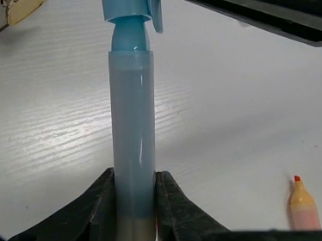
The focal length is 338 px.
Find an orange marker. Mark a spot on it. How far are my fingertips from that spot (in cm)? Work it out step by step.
Where the fingertips would meet: at (137, 176), depth: about 14.9 cm
Orange marker: at (304, 208), depth: about 28.6 cm
Forward = object depth - fingertip depth = 28.6 - 14.9 = 13.7 cm
Right of the fingertips: about 13.7 cm
Down from the fingertips: about 4.2 cm
Total distance = sqrt(forward^2 + right^2 + down^2) = sqrt(13.7^2 + 13.7^2 + 4.2^2) = 19.8 cm
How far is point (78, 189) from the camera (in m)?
0.24
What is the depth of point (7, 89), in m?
0.24
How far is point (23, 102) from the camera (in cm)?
24.5
